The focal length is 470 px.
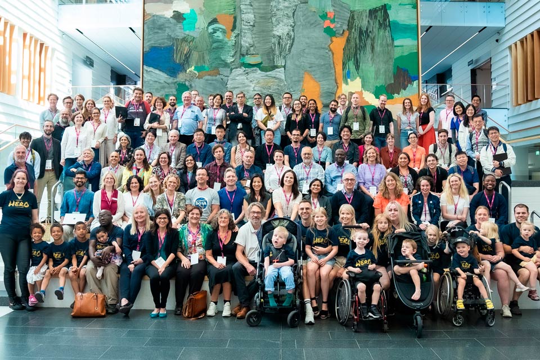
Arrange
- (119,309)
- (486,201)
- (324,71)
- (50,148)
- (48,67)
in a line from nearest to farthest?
(119,309)
(486,201)
(50,148)
(324,71)
(48,67)

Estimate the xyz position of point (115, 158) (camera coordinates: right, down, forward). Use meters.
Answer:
(-2.54, -0.35, 7.73)

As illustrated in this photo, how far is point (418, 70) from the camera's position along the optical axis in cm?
1173

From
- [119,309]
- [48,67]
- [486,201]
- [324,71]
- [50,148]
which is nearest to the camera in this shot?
[119,309]

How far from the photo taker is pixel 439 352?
435cm

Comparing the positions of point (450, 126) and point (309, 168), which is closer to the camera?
point (309, 168)

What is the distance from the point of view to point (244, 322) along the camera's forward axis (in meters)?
5.48

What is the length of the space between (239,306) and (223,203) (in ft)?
5.89

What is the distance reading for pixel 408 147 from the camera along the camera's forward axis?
843cm

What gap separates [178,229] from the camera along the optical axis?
20.2 ft

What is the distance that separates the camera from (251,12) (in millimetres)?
11914

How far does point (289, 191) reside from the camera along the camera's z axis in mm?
6844

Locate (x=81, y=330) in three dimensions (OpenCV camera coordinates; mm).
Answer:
(-2018, 1613, 5055)

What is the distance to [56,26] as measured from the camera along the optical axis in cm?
1460

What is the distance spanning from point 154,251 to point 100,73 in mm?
14809

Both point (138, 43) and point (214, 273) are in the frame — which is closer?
point (214, 273)

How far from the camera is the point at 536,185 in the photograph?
28.9 feet

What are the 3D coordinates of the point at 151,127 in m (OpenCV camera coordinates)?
(-2.28, -1.01, 9.03)

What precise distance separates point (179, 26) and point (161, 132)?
410 centimetres

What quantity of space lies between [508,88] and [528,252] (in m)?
10.0

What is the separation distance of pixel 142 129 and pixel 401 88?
251 inches

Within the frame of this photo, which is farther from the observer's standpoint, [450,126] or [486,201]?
[450,126]

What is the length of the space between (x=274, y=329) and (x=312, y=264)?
916 millimetres
